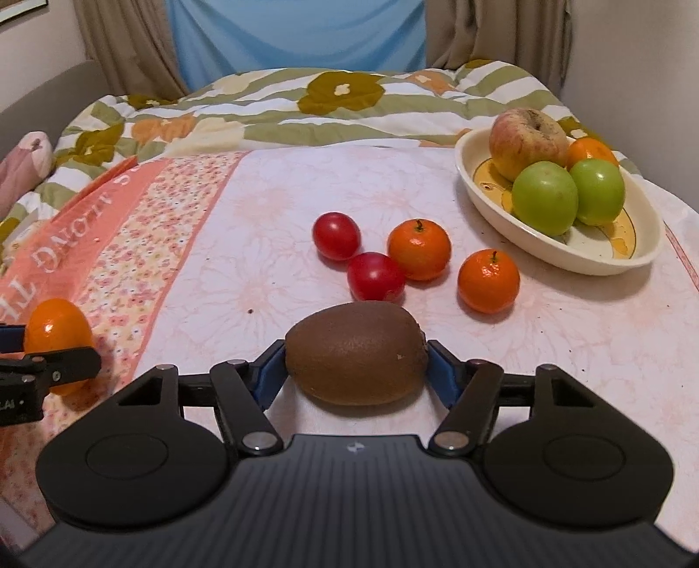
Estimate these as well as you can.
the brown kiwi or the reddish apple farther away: The reddish apple
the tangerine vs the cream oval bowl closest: The cream oval bowl
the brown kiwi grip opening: 6 cm
